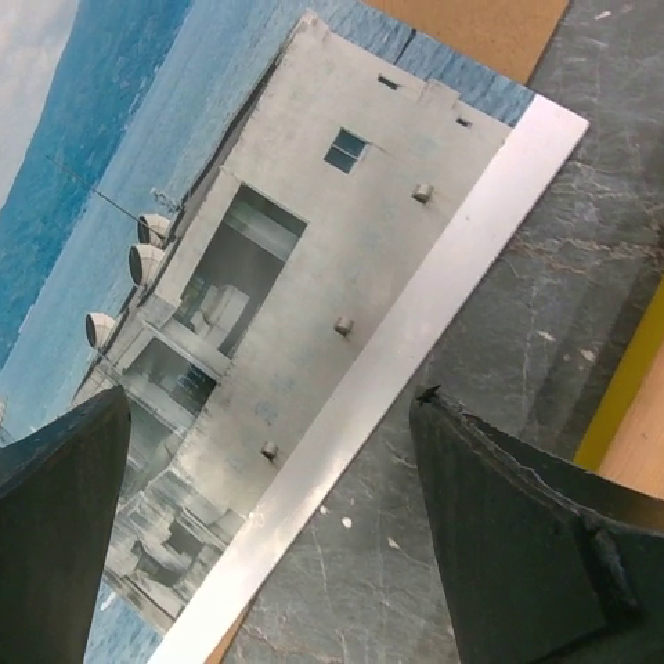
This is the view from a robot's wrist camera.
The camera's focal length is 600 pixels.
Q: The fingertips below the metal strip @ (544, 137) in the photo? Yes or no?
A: Yes
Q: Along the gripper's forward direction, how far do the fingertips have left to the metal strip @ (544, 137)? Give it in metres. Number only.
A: 0.048
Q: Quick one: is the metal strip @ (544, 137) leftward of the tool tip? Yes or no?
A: No
